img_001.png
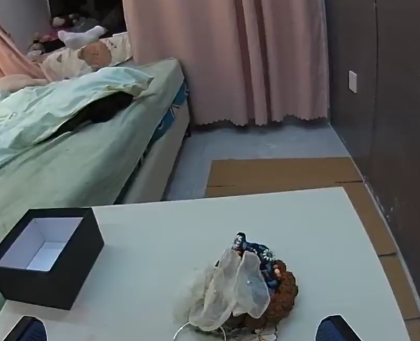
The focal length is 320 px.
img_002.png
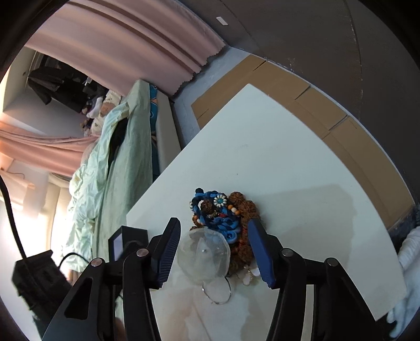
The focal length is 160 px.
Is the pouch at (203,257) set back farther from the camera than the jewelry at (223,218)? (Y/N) N
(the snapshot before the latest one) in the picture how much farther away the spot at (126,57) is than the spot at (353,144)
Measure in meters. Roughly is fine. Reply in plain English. Looks like 0.4 m.
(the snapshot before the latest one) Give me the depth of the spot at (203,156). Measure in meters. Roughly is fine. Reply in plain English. Its depth is about 1.6 m.
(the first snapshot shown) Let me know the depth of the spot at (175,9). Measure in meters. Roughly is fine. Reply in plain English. It's roughly 1.6 m from the lens.
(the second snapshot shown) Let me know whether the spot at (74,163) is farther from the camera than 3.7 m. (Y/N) N
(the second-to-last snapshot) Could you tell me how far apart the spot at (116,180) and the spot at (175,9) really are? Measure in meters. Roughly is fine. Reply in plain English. I get 1.2 m.
